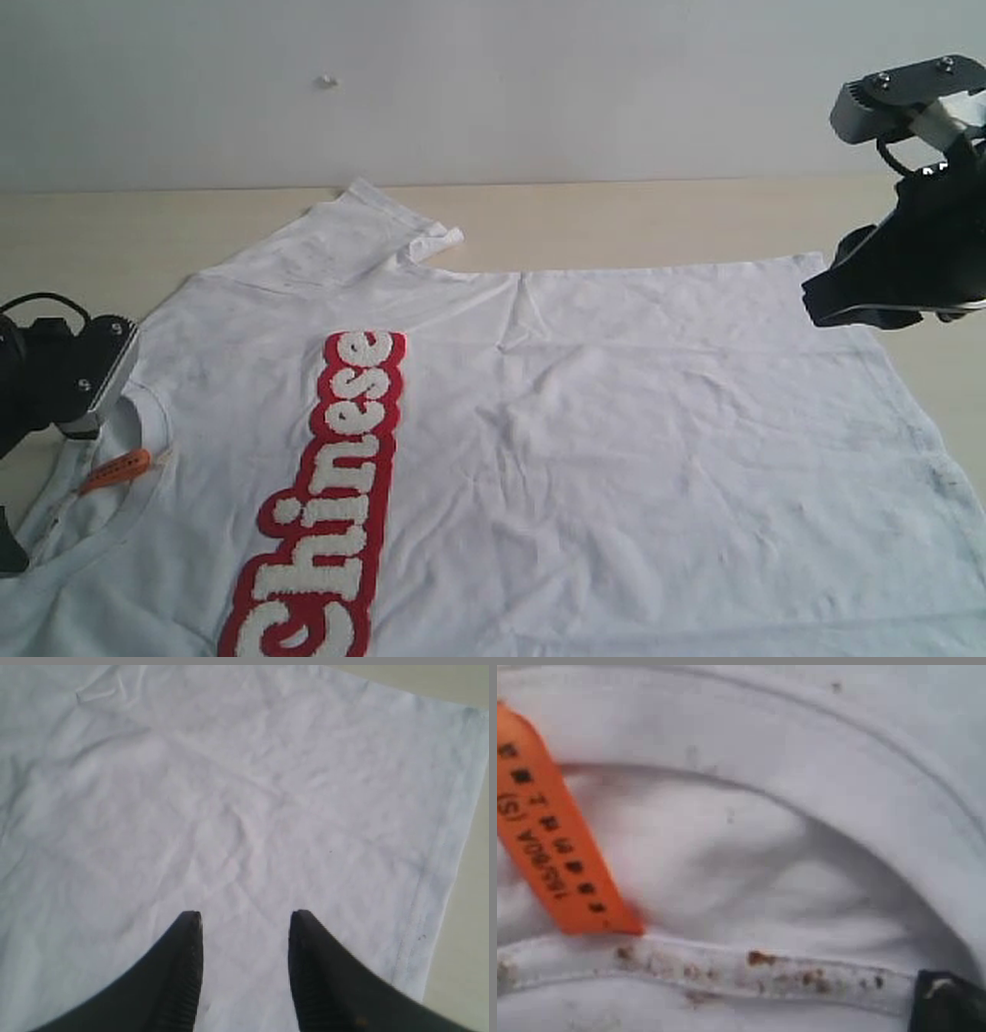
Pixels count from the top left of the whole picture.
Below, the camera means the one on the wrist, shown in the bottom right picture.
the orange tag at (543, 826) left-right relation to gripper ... left
